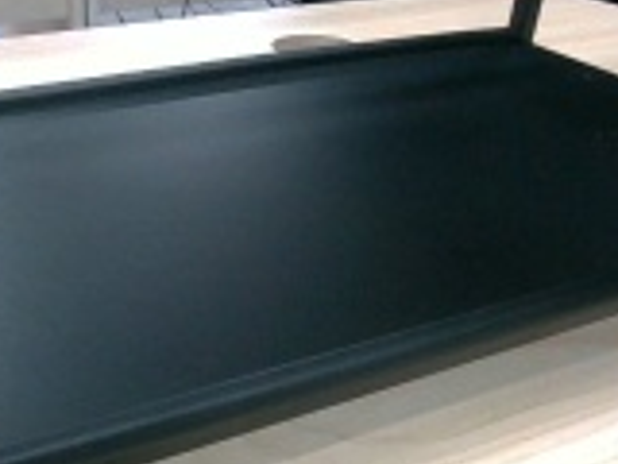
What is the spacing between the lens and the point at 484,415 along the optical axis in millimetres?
229

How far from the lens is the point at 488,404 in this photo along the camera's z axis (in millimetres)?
234

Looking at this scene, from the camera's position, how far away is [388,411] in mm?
226

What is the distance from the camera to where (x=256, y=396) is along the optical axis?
0.673 feet

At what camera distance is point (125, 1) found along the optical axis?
158.1 centimetres

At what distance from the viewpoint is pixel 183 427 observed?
194 millimetres
